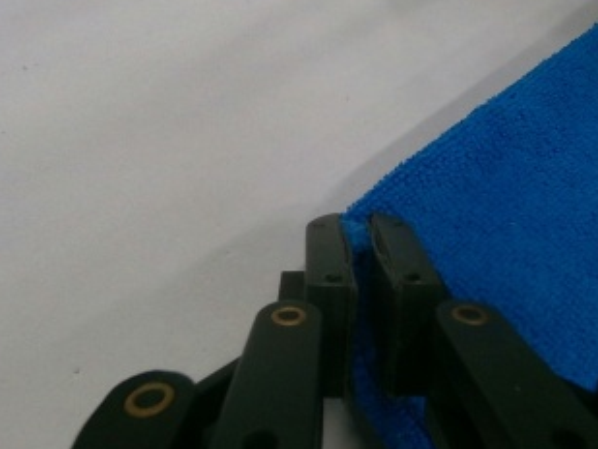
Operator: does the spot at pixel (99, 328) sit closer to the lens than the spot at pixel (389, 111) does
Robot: yep
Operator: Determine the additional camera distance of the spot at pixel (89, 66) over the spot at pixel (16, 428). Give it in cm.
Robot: approximately 4 cm
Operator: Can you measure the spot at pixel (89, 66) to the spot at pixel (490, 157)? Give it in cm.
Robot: approximately 12 cm
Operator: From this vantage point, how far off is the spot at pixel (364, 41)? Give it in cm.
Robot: approximately 15 cm
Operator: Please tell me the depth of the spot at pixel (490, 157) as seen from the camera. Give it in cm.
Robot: approximately 11 cm
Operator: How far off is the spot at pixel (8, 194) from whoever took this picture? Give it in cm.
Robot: approximately 11 cm
